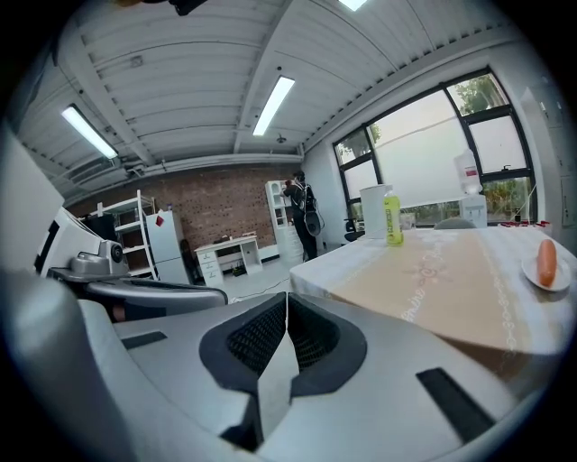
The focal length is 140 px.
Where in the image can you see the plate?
(563,278)

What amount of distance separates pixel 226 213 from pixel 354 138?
330.1cm

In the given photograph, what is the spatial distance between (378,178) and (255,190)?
2.721 metres

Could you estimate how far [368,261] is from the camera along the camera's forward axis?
0.361m

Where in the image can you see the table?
(433, 281)

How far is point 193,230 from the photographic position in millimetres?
2549

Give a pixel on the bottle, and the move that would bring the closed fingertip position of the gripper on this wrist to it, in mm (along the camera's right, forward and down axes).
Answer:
(392, 217), offset (368, 306, -89)

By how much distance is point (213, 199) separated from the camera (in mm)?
2755

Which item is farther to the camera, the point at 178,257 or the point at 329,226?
the point at 329,226

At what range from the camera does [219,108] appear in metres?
1.584

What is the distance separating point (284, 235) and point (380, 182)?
2244mm

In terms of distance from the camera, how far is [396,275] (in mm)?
247

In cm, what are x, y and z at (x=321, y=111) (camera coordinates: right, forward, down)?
(61.8, 216.3, -230.8)

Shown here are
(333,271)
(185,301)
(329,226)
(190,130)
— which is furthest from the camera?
(329,226)

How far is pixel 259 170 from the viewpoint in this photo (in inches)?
127.47

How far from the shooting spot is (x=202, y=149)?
2.431m

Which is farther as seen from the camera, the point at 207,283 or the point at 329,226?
the point at 329,226

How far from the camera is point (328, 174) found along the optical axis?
3065mm

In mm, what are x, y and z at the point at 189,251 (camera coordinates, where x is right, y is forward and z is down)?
(-2070, 2412, 478)

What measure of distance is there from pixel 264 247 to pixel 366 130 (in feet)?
11.251
